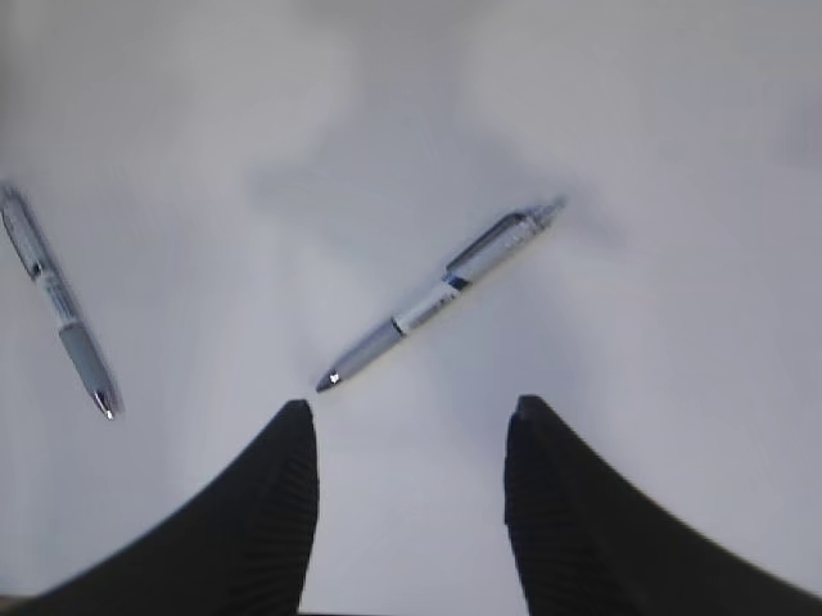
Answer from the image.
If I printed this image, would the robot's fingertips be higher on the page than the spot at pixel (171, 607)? yes
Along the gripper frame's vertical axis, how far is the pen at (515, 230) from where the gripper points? down 2.6 centimetres
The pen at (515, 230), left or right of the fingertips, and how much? right 5.4 centimetres
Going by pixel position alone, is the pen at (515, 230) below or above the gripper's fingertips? above
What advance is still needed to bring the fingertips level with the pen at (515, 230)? ~17.7 centimetres
